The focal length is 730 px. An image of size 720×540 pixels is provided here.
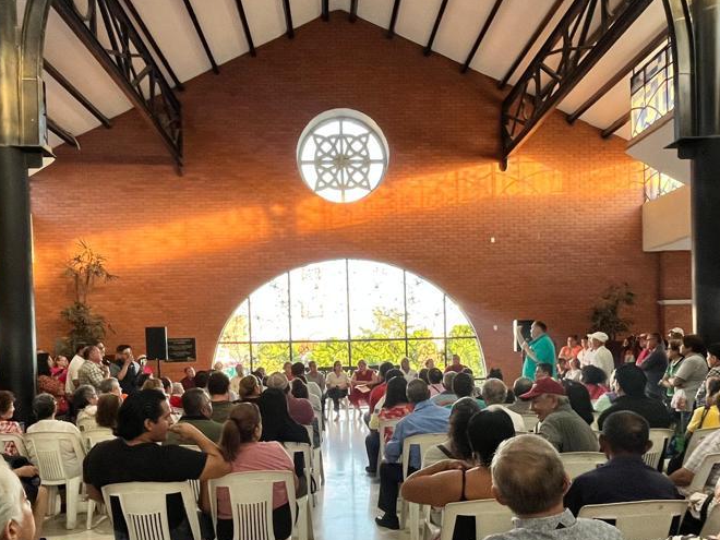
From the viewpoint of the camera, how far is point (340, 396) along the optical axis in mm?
12747

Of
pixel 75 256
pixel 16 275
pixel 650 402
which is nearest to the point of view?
pixel 650 402

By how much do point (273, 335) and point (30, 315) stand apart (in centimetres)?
804

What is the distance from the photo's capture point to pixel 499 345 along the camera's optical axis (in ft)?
44.4

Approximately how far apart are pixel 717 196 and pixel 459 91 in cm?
906

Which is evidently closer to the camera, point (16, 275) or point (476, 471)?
point (476, 471)

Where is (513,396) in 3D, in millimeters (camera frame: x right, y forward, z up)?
(1255, 5886, -1050)

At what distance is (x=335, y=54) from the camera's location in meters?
14.2

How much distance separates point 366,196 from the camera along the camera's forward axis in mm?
13965

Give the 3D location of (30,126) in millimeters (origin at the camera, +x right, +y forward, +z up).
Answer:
(-2568, 5821, 1092)

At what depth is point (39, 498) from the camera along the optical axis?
2846 millimetres

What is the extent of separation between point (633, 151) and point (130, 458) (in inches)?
389

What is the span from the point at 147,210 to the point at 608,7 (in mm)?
8356

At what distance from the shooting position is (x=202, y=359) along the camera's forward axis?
13.3 m

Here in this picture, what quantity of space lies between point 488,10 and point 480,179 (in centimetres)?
310

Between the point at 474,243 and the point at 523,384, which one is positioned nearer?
the point at 523,384

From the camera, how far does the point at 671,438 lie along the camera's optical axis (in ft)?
15.3

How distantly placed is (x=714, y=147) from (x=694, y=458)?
10.7ft

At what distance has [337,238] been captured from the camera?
546 inches

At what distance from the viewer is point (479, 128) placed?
14170mm

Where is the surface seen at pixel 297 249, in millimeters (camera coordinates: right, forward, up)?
(-1179, 13761, 338)

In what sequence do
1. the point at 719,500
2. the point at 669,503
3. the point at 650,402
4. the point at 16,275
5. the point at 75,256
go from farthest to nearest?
the point at 75,256 → the point at 16,275 → the point at 650,402 → the point at 669,503 → the point at 719,500

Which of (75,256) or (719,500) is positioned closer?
(719,500)
